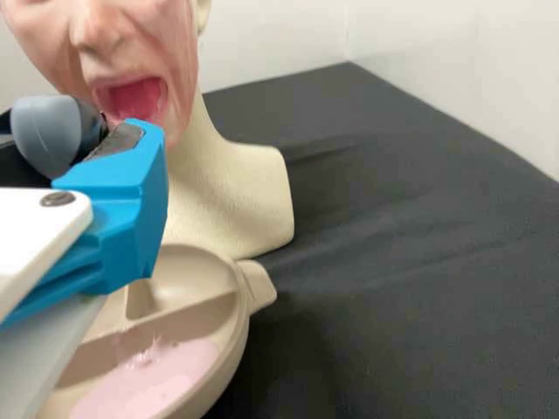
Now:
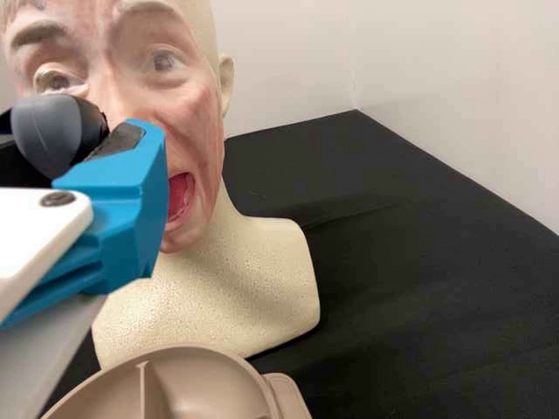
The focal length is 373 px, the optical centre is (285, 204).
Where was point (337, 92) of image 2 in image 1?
[331, 41]
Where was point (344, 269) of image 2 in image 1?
[321, 195]
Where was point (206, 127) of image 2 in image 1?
[175, 28]
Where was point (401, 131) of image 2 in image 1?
[391, 77]
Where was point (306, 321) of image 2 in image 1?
[281, 235]
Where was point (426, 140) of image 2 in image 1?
[413, 84]
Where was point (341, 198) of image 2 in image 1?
[326, 138]
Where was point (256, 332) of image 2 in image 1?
[234, 241]
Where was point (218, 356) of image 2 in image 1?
[196, 253]
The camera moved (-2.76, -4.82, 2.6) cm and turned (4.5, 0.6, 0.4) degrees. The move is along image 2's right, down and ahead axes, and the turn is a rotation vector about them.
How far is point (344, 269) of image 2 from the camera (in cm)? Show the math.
Same point in image 1: (321, 195)
Lens distortion: small
With the camera's turn undone = (321, 195) rotated by (-4.5, -0.6, -0.4) degrees = (317, 224)
Disparity in y = 224 - 269 = -45 px
Pixels from centre = 224 - 204 = 20 px
Depth = (focal length × move down - pixels from centre × move ahead) / disparity = (373 × (-4.82) - 20 × 2.6) / (-45) = (-1797.86 - 52) / (-45) = -1849.86 / (-45) = 41.1 cm
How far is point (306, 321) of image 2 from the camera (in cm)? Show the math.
Same point in image 1: (281, 235)
Lens distortion: small
With the camera's turn undone = (281, 235) rotated by (-4.5, -0.6, -0.4) degrees = (277, 265)
Disparity in y = 265 - 321 = -56 px
Pixels from centre = 265 - 204 = 61 px
Depth = (focal length × move down - pixels from centre × move ahead) / disparity = (373 × (-4.82) - 61 × 2.6) / (-56) = (-1797.86 - 158.6) / (-56) = -1956.46 / (-56) = 34.9 cm
